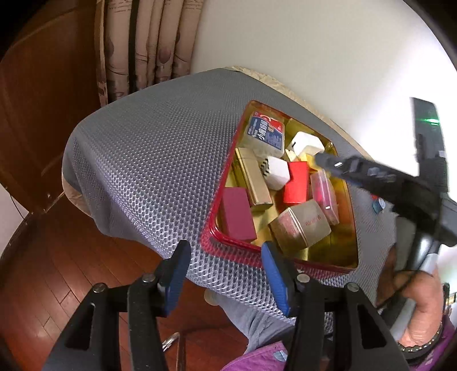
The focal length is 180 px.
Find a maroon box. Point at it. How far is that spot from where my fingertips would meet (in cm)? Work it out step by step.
Where the fingertips would meet: at (226, 241), depth ≈ 13.1 cm
Maroon box: at (238, 214), depth ≈ 18.1 cm
Ahead = object depth - fingertip depth = 18.1 - 13.1 = 5.0 cm
Right of the fingertips ≈ 1.3 cm
Down from the fingertips ≈ -1.5 cm
Distance = √(ahead² + right² + down²) = √(5.0² + 1.3² + (-1.5)²) = 5.4 cm
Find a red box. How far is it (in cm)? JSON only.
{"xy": [297, 183], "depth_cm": 22.6}
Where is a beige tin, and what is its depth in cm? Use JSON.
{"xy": [303, 225], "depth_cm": 16.8}
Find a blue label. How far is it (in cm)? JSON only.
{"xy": [266, 134], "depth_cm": 25.0}
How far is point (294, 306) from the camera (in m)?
0.06
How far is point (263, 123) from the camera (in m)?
0.26
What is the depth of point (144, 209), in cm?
20.2
